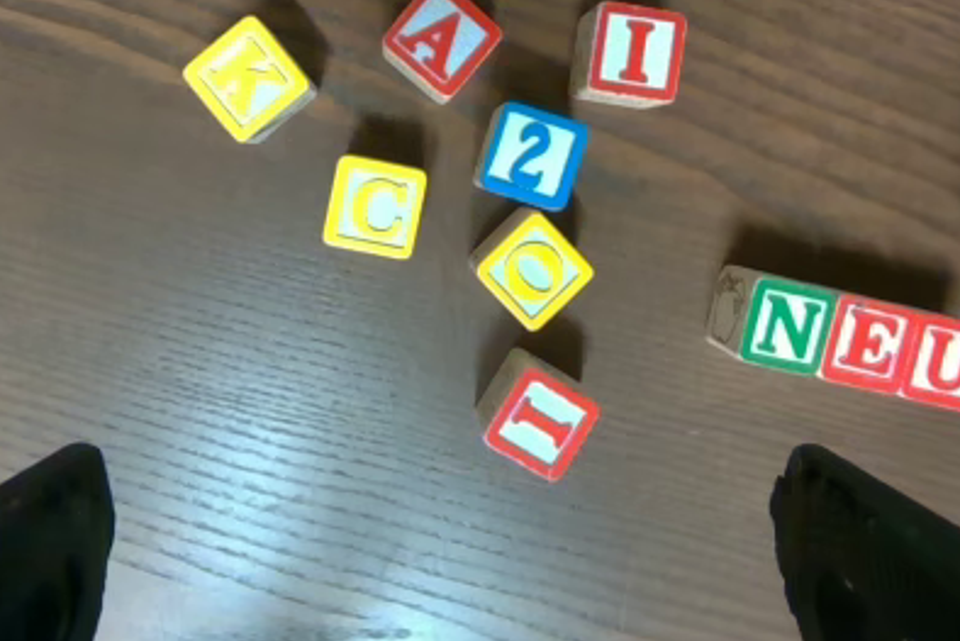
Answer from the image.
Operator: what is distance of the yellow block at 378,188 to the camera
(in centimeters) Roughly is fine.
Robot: 26 centimeters
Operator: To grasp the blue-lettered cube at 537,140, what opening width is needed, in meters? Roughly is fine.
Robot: 0.03 meters
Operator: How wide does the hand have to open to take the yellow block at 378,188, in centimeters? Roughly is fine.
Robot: 3 centimeters
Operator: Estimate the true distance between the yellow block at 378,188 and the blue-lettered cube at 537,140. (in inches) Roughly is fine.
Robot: 2 inches
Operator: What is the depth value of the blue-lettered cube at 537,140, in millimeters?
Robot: 259 millimeters
